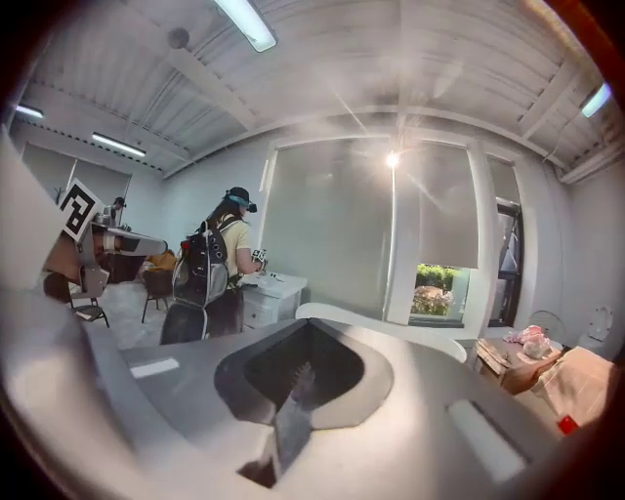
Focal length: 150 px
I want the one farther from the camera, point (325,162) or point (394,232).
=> point (325,162)
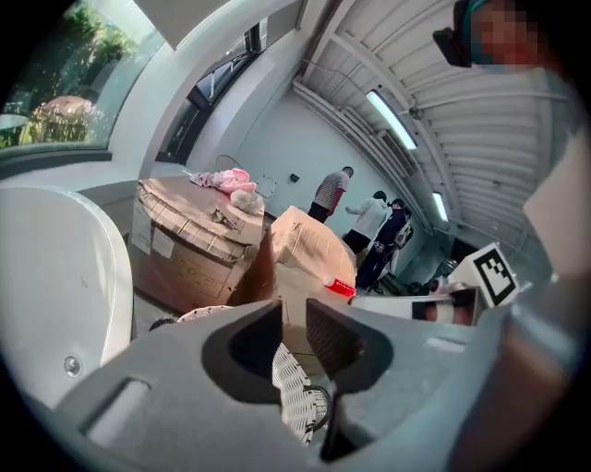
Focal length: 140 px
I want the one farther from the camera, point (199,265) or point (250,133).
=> point (250,133)
